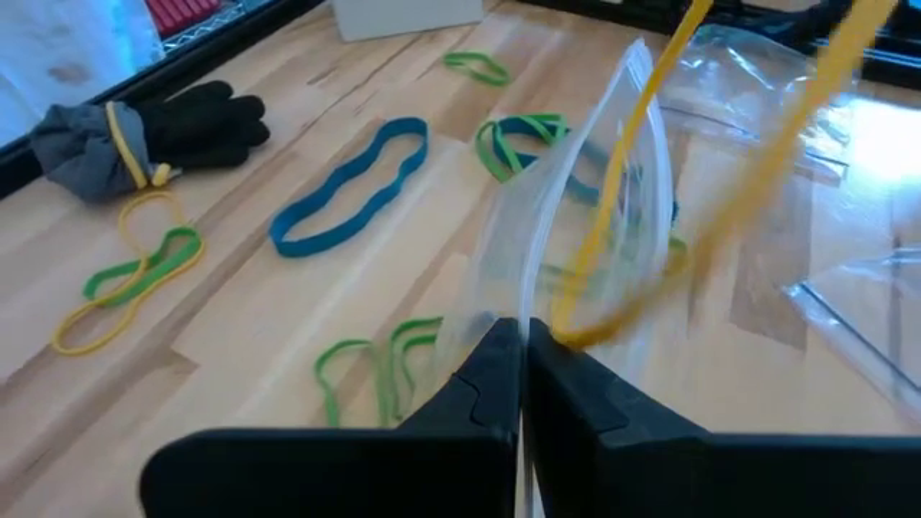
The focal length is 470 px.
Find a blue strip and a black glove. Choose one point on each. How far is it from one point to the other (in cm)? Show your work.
Blue strip: at (302, 209), depth ≈ 32.8 cm
Black glove: at (203, 127), depth ≈ 34.7 cm
Gap in the image plane ≈ 10.4 cm
Depth gap = 34.7 − 32.8 = 1.9 cm
Distance = √(gap in the image plane² + depth gap²) = √(10.4² + 1.9²) = 10.6 cm
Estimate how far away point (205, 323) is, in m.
0.278
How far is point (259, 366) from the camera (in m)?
0.261
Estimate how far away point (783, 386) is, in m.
0.257
